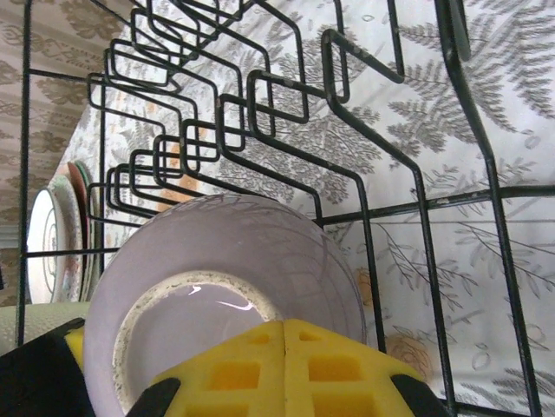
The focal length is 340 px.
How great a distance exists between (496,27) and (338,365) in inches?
5.92

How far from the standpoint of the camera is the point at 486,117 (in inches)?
5.56

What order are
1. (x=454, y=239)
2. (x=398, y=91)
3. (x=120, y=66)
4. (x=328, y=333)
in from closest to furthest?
(x=328, y=333)
(x=454, y=239)
(x=398, y=91)
(x=120, y=66)

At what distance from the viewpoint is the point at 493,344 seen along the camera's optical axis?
13.6cm

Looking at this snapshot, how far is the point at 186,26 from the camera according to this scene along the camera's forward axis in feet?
0.989

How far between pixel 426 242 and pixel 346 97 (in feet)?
0.297

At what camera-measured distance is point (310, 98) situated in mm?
208

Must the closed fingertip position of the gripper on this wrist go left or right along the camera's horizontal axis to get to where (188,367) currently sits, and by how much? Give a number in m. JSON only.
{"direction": "left", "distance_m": 0.019}

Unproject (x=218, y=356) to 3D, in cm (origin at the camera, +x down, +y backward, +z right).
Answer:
(3.1, -7.1, -1.3)

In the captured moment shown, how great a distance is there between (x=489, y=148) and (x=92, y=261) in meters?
0.462

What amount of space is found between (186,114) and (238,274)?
0.813 ft

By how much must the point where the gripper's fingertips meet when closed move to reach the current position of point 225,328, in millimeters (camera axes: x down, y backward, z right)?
(0, -6, -17)

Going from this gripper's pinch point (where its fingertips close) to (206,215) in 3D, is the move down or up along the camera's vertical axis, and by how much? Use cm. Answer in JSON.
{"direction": "up", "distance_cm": 3.3}

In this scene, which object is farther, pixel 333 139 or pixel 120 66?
pixel 120 66

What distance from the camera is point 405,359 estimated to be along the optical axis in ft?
0.527

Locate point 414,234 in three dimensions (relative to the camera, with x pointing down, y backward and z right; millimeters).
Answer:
(13, -160, 64)

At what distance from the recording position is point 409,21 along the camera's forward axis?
166mm

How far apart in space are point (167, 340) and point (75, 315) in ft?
1.031

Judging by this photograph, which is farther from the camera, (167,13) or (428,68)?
(167,13)

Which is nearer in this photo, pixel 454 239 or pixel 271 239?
pixel 271 239

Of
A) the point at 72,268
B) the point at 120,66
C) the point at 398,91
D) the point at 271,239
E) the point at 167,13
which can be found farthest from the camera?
the point at 72,268

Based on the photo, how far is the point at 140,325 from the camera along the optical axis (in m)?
0.101

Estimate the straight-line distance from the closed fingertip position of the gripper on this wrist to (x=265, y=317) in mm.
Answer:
7

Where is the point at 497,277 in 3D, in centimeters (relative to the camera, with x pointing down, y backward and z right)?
(2.8, -13.6, 8.8)

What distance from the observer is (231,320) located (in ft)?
0.323

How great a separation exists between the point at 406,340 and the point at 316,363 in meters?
0.109

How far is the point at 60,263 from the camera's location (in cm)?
46.4
